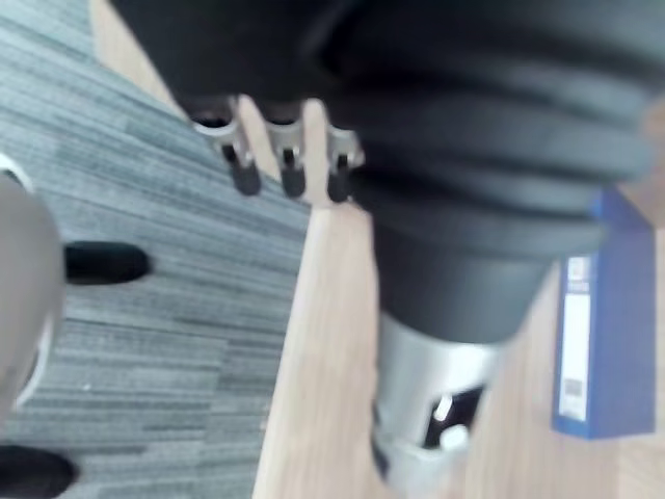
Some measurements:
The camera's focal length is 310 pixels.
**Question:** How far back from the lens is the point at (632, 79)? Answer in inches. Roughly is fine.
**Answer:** Close to 2 in.

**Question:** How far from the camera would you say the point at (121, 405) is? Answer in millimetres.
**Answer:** 500 mm.

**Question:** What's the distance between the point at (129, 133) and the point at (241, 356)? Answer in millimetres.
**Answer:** Somewhere around 434 mm.

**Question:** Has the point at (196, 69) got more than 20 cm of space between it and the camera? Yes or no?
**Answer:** no

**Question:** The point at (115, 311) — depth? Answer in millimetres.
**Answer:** About 503 mm from the camera.

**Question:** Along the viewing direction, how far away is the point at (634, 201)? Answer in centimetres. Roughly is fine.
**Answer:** 38 cm from the camera.

